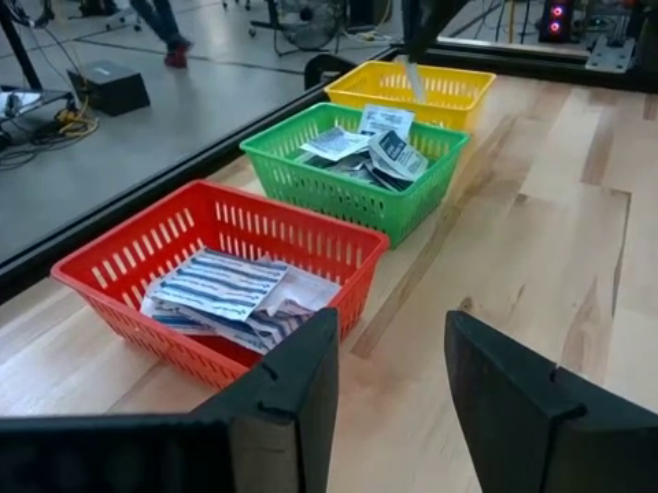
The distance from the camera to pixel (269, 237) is 11.8 inches.
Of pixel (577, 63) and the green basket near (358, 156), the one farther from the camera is pixel (577, 63).
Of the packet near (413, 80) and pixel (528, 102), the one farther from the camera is pixel (528, 102).
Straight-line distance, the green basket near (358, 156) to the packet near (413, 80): 6.8 inches.
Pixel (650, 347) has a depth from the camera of 9.7 inches.
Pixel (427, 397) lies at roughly 9.2 inches from the camera.
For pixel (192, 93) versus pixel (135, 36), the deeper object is pixel (135, 36).
